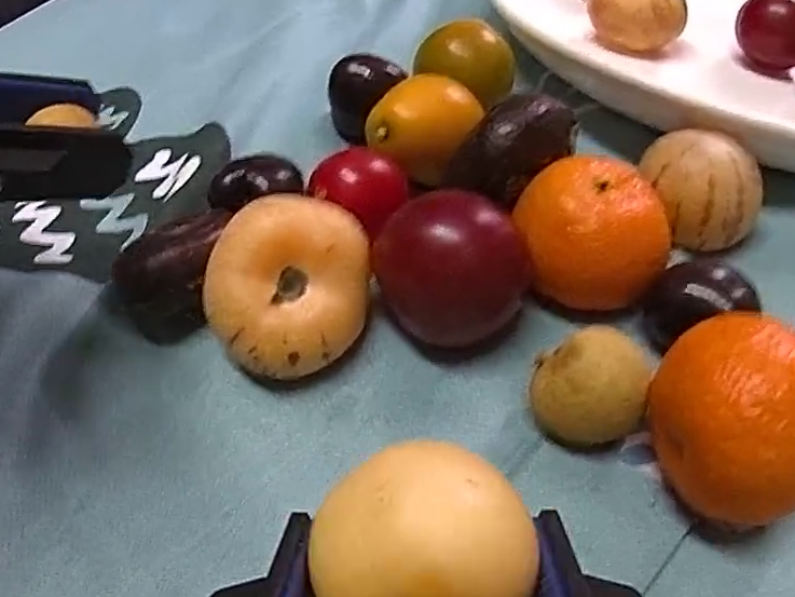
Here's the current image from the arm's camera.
[request] Sweeping upward from the bottom border of the picture, would the orange seen at (745, 405) be reached after the apple seen at (451, 263)?
a: yes b: no
[reply] b
[request] When the apple seen at (451, 263) is pulled away from the orange seen at (745, 405), which side of the apple seen at (451, 263) goes first, left or right?
a: right b: left
[reply] b
[request] Suppose another picture is butted against this photo's left edge. Is the orange seen at (745, 405) nearer that shared border than the opposite edge?
a: no b: yes
[reply] a
